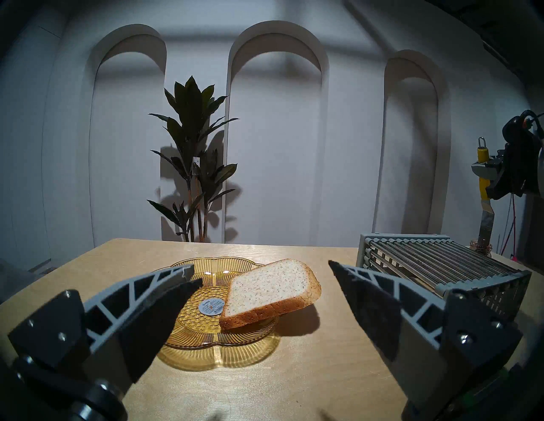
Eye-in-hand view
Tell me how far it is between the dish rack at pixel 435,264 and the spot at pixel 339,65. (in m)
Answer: 1.77
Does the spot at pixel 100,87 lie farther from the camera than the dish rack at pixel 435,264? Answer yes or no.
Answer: Yes.
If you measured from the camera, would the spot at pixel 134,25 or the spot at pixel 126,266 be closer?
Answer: spot at pixel 126,266
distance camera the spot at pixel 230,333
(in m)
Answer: 0.24
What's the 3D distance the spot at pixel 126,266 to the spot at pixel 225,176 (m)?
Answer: 1.21
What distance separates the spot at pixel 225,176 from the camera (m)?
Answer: 1.54
